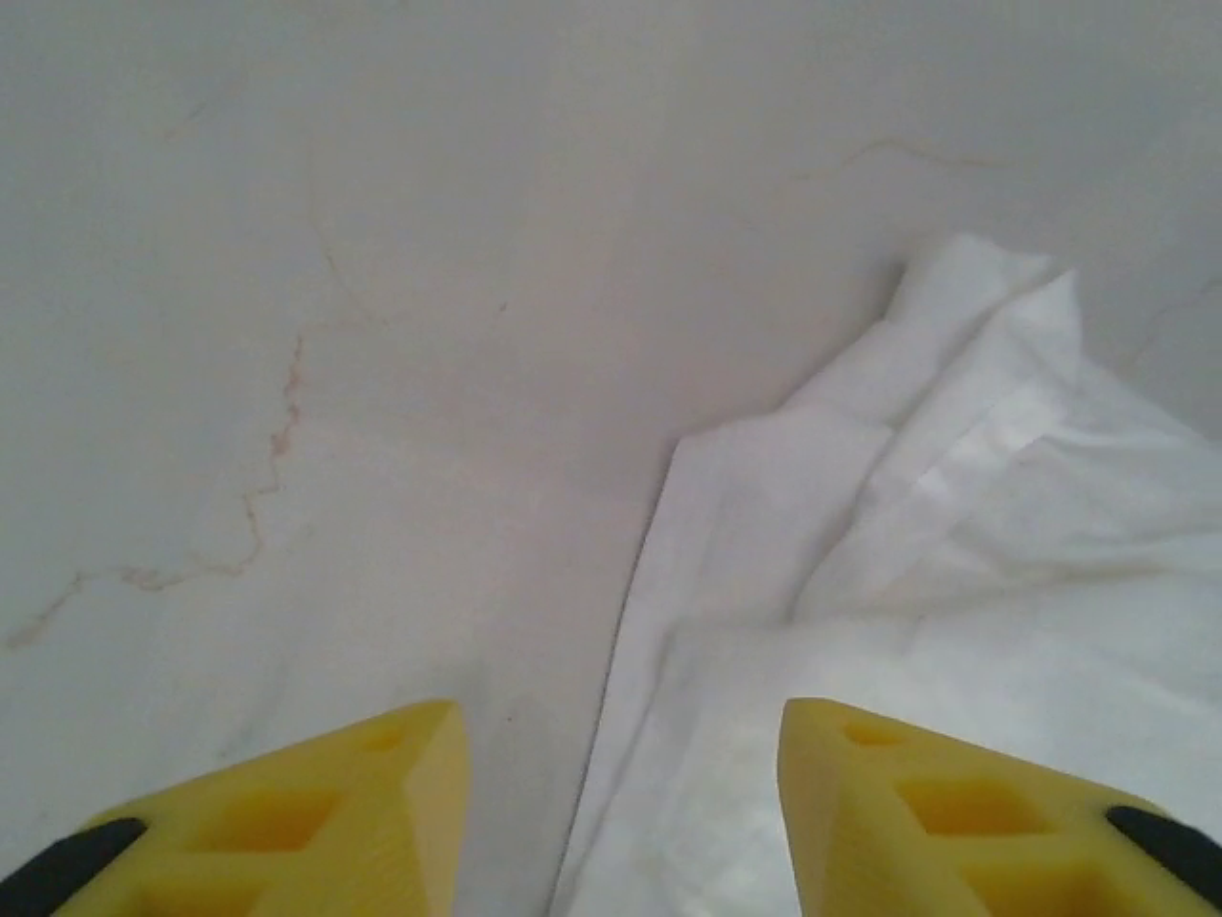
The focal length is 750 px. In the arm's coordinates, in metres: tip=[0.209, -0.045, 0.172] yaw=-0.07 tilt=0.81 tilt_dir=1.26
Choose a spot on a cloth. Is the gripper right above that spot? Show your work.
Cloth: at (961, 543)
Spot straight below the gripper: (506, 725)
Offset right in the picture: about 0.175 m
Offset up in the picture: about 0.063 m
Picture right, in the arm's axes = (cos(yaw), sin(yaw)) = (cos(-0.07), sin(-0.07)) = (0.998, -0.070)
Picture up, in the arm's axes = (-sin(yaw), cos(yaw)) = (0.070, 0.998)
Move = offset right * picture right + offset up * picture up = 0.175 * (0.998, -0.070) + 0.063 * (0.070, 0.998) = (0.179, 0.051) m
Target = tip + move = (0.209, -0.045) + (0.179, 0.051) = (0.388, 0.006) m
Distance to move = sqrt(0.179^2 + 0.051^2) = 0.186 m
Lined up (within 0.02 m)? 0.186 >= 0.02, so no
